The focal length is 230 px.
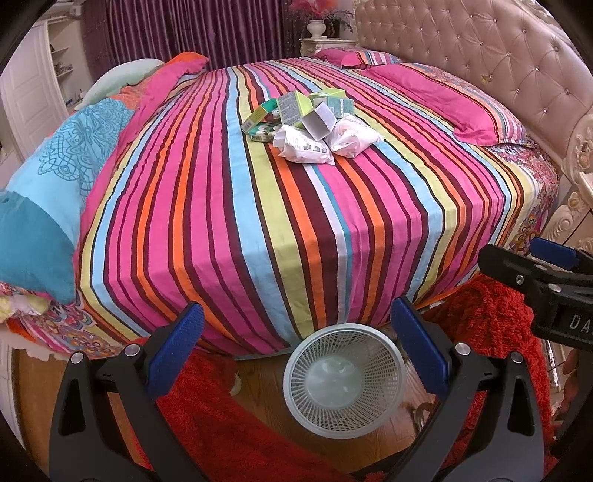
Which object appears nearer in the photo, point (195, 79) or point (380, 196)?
point (380, 196)

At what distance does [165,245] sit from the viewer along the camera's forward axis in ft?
0.91

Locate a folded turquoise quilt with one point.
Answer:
(48, 193)

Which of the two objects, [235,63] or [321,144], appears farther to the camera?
[235,63]

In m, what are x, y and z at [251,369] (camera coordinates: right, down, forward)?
(-0.130, 0.378, 0.592)

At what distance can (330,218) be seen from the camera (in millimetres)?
292

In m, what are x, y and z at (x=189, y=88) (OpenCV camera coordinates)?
(-0.529, -0.764, 0.857)

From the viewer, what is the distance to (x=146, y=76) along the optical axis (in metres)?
0.59

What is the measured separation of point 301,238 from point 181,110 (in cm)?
66.8

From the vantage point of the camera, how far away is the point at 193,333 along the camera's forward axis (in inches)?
3.64

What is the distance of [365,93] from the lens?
609mm

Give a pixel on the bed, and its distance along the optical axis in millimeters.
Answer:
(259, 223), 291 millimeters

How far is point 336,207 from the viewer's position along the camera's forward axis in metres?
0.30

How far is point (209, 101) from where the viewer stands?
62.1 cm

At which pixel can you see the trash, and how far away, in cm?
(310, 124), 32.4 cm

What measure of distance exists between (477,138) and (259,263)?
2.028 ft

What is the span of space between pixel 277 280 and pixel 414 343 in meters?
0.23

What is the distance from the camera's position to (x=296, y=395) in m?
0.41

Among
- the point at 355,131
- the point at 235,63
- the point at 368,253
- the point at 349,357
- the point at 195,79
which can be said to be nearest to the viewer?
the point at 368,253

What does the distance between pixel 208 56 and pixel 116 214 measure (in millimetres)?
2662
